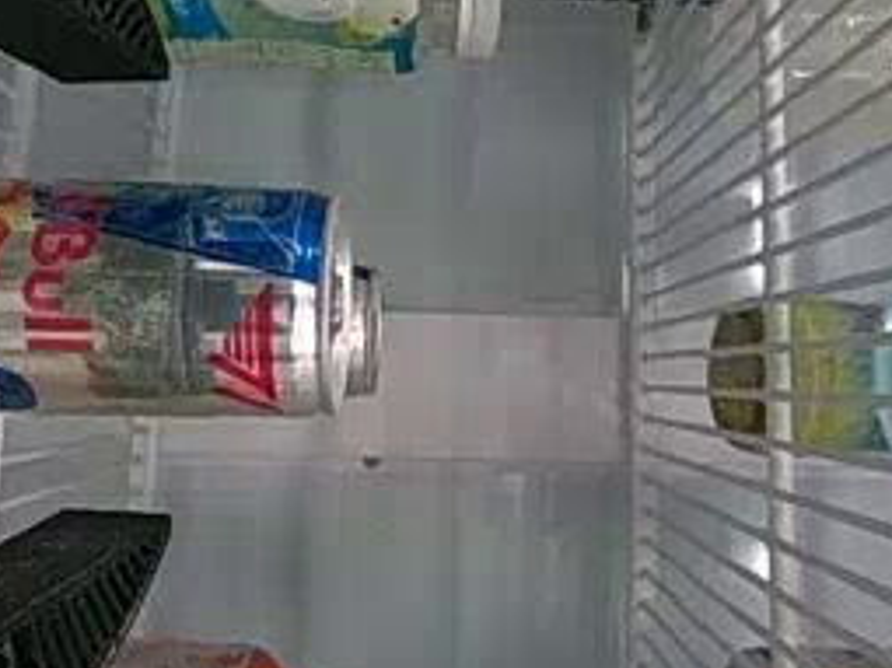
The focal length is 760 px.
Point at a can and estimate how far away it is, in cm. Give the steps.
Location: (64, 299)
Endpoints: (78, 412), (85, 184)
Apparent span = √((85 - 78)² + (412 - 184)²) = 228 px
Actual span ≈ 4.8 cm
Distance from the camera = focal length · actual span / apparent span = 760 · 4.8 / 228 = 16.0 cm
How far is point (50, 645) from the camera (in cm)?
12.4
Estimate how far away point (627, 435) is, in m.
0.432
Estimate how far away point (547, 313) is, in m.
0.449
